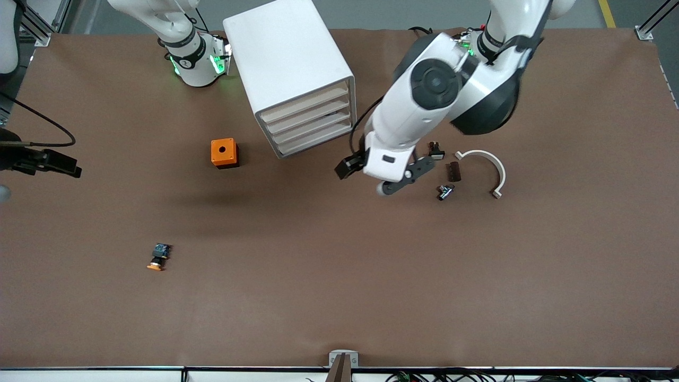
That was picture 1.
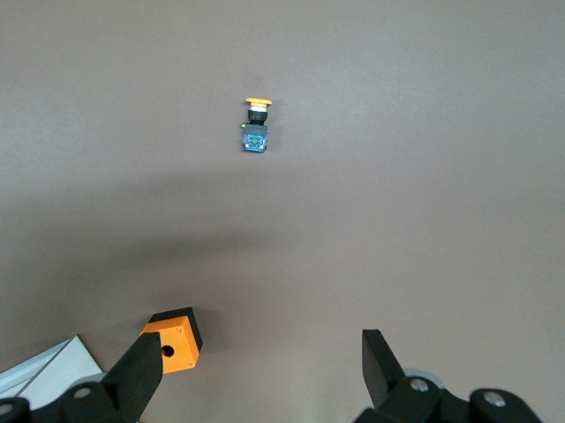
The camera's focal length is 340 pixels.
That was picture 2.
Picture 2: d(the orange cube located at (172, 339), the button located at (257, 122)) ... 363 mm
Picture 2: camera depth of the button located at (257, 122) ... 511 mm
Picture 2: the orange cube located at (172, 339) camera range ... 536 mm
